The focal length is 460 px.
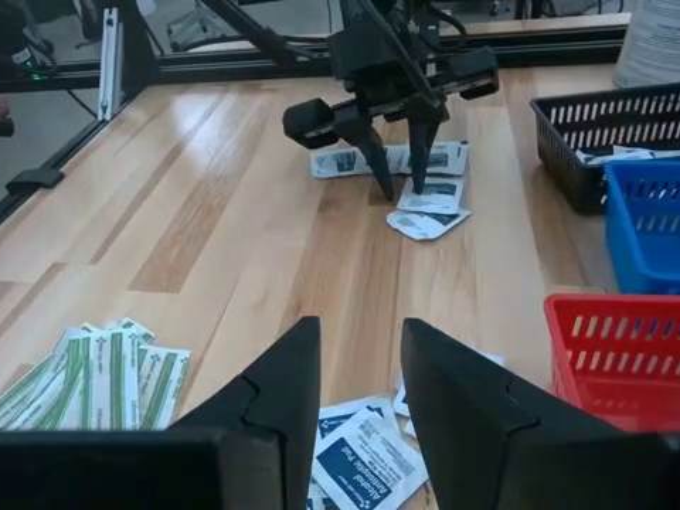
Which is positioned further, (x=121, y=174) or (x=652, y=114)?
(x=121, y=174)

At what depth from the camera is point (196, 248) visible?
38.2 cm

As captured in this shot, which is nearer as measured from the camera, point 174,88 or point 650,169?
point 650,169

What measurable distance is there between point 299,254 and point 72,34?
0.572 metres

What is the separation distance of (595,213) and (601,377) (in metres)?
0.152

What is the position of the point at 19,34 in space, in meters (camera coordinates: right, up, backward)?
(-0.494, 0.339, -0.676)

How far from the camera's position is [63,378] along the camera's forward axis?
11.14 inches

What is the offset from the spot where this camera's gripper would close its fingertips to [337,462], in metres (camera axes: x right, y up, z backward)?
(-0.006, -0.087, -0.125)

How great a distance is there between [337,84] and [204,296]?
0.380 meters

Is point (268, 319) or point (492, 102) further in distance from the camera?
point (492, 102)

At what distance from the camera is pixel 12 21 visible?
0.663 meters

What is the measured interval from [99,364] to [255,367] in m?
0.253

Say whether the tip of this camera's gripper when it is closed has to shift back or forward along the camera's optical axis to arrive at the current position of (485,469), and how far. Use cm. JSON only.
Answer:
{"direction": "back", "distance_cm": 4.4}

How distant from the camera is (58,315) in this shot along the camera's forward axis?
33.9cm

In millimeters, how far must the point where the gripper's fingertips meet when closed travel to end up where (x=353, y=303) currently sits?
213

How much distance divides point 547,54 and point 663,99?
20.4 cm

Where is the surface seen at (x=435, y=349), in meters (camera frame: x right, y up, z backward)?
(0.018, -0.018, -0.088)

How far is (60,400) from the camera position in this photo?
10.78 inches

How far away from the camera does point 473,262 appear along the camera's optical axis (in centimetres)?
34.0

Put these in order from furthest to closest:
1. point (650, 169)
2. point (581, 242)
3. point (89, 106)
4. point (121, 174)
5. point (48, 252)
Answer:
1. point (89, 106)
2. point (121, 174)
3. point (48, 252)
4. point (581, 242)
5. point (650, 169)

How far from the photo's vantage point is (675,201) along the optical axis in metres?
0.322

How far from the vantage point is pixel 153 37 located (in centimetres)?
64.4

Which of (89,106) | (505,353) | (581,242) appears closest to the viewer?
(505,353)

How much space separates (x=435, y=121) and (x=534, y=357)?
0.207m

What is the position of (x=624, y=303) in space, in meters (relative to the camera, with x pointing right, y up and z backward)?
(0.138, -0.024, -0.230)

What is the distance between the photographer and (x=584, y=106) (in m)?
0.403

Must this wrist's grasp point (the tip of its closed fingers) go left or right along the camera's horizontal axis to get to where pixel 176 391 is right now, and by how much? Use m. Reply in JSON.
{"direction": "left", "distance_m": 0.107}
